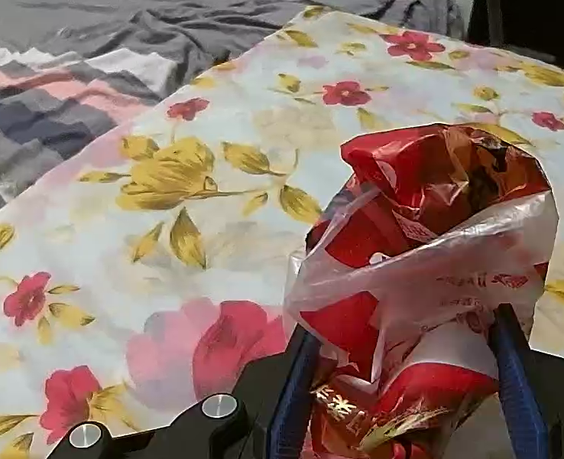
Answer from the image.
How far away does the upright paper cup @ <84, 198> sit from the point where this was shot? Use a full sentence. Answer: I don't see any upright paper cup in this image.
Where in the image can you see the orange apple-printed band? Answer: I can't spot any orange apple-printed band.
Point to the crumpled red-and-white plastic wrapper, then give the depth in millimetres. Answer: <426, 269>, 91 mm
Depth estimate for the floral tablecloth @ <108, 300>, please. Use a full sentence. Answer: The distance from the camera to the floral tablecloth @ <108, 300> is 206 mm.
